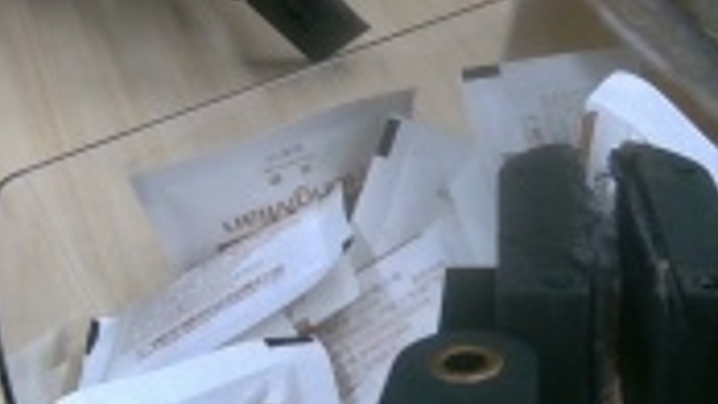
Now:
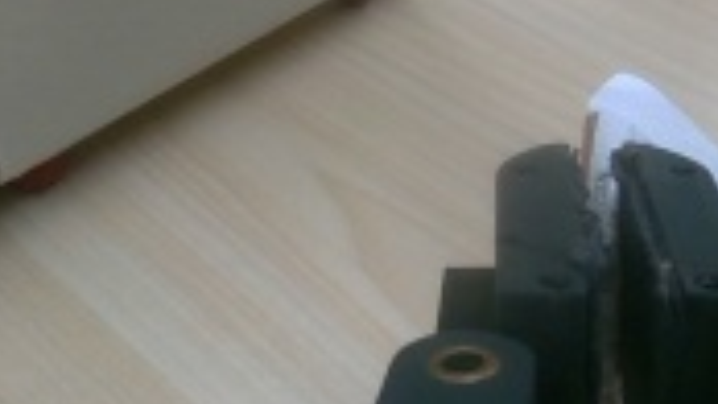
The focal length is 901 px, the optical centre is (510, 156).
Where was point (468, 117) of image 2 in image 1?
out of view
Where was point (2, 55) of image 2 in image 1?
out of view
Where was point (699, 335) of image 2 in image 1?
on the gripper
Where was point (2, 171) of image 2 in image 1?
out of view
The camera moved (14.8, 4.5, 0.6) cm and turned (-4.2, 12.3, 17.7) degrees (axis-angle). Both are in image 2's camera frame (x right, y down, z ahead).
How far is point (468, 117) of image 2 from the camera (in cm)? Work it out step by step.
Same point in image 1: out of view, so can't triangulate
Depth ≈ 27.3 cm
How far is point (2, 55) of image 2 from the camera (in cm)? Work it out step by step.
Same point in image 1: out of view, so can't triangulate
Depth ≈ 19.4 cm
